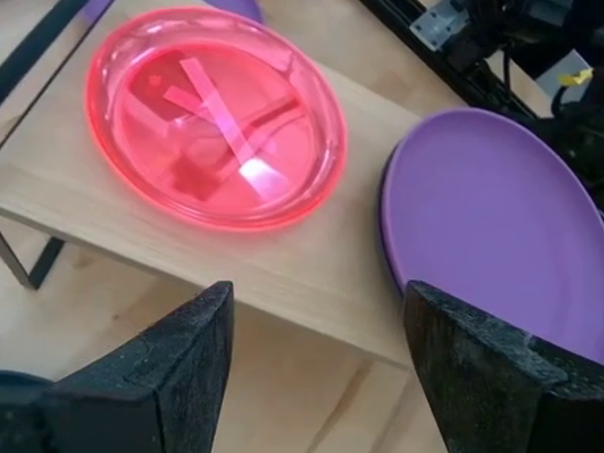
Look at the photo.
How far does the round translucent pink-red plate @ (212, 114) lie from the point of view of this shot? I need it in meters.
0.266 m from the camera.
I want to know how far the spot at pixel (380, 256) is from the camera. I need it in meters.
It's 0.277 m away.
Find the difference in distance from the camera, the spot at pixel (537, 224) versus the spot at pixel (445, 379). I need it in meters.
Roughly 0.245 m.
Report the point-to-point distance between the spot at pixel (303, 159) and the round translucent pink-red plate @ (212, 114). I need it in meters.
Approximately 0.064 m.
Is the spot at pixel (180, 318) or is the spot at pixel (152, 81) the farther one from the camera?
I think the spot at pixel (152, 81).
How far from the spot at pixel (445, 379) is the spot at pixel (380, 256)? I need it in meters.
Estimated: 0.193 m.
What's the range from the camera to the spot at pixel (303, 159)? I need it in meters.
Approximately 0.280 m.
